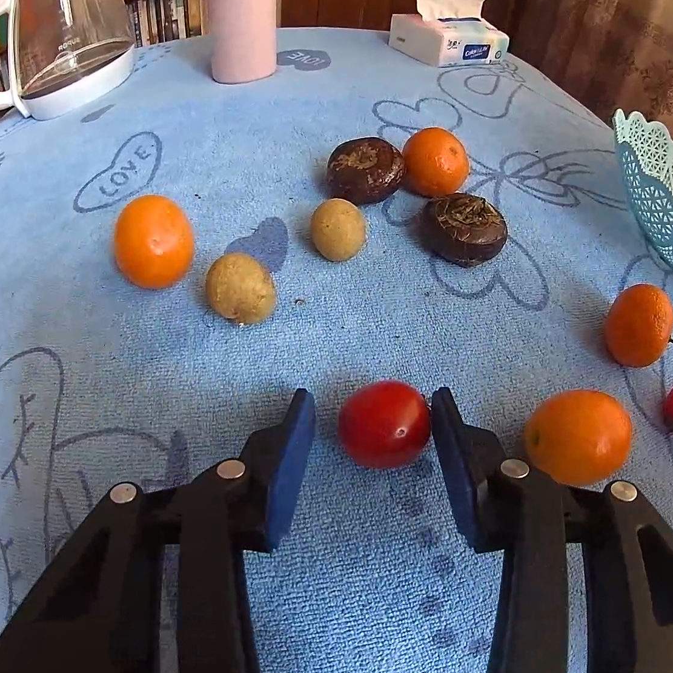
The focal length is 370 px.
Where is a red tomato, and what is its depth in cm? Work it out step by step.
Location: (384, 421)
Endpoints: (338, 424), (429, 424)
Size in pixels = 429 − 338 = 91 px
Physical size ≈ 2.7 cm
Distance = focal length × physical size ÷ size in pixels = 370 × 2.7 ÷ 91 = 11.0 cm
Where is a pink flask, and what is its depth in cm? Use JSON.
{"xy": [240, 8], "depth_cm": 22.4}
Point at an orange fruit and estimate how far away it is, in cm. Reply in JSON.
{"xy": [152, 232], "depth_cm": 12.7}
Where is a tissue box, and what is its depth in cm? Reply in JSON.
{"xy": [452, 40], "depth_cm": 32.9}
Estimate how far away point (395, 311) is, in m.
0.15
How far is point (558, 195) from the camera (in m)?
0.23
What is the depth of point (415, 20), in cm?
33.5
